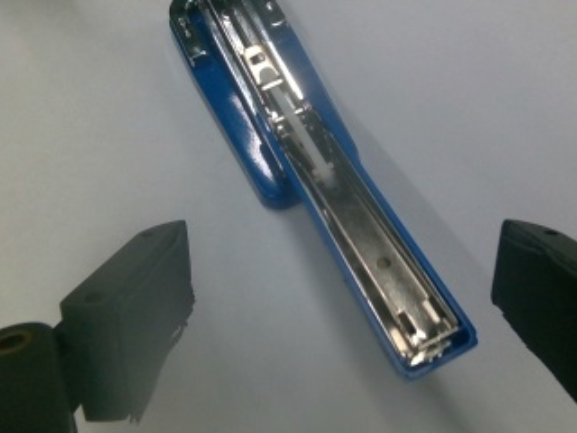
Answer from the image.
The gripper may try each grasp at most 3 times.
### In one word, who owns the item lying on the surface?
Unknown

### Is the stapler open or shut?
The stapler is open.

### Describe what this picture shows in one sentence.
A blue stapler with a metal inside lies on a plain pale surface, with dark gripper fingers at the left and right edges.

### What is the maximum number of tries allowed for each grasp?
3 tries

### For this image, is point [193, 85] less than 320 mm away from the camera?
Yes.

